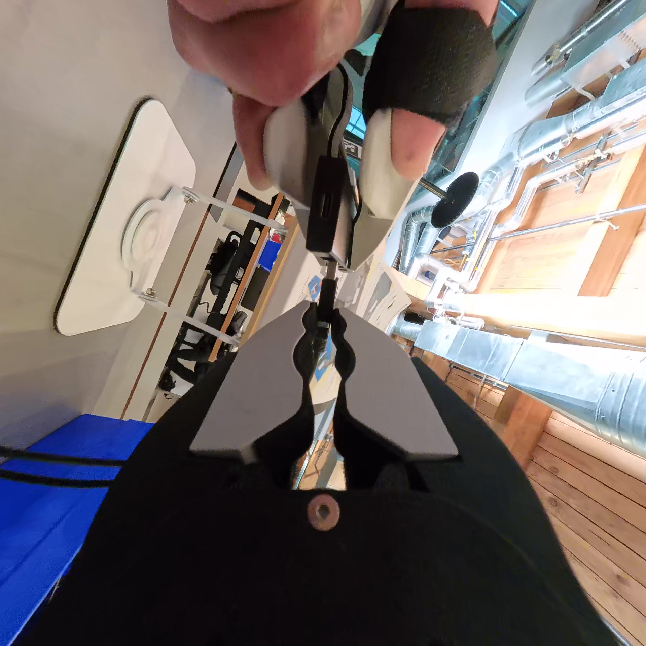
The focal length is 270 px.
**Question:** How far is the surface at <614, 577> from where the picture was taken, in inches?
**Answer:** 64.2 inches or so.

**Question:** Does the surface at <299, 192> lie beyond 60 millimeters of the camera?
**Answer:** Yes

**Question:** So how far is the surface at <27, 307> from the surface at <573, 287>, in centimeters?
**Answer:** approx 298.7 centimeters

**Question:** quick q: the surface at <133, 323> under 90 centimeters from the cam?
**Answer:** Yes

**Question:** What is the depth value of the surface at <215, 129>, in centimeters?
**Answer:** The camera is 39.1 centimeters from the surface at <215, 129>.

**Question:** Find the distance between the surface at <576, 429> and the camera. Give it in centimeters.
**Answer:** Around 205.7 centimeters.

